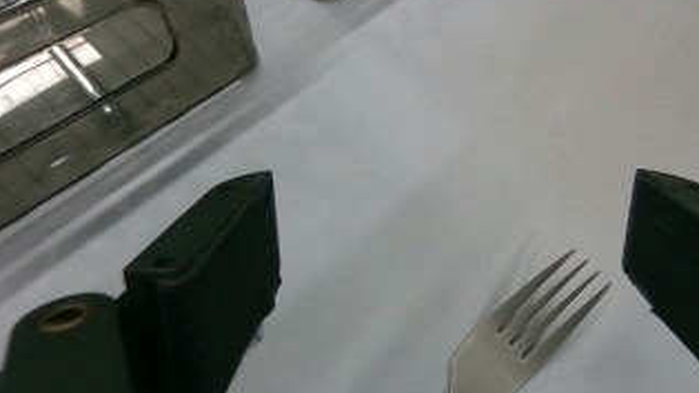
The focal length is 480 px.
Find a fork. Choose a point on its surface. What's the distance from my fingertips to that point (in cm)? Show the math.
Where the fingertips would meet: at (458, 192), depth ~ 11.2 cm
Fork: at (504, 351), depth ~ 16.9 cm
Ahead = object depth - fingertip depth = 16.9 - 11.2 = 5.7 cm
Right of the fingertips ~ 2.2 cm
Down from the fingertips ~ 6.0 cm
Distance = sqrt(ahead**2 + right**2 + down**2) = sqrt(5.7**2 + 2.2**2 + 6.0**2) = 8.6 cm
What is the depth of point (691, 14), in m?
0.265
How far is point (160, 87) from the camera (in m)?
0.184
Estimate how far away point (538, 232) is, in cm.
19.3
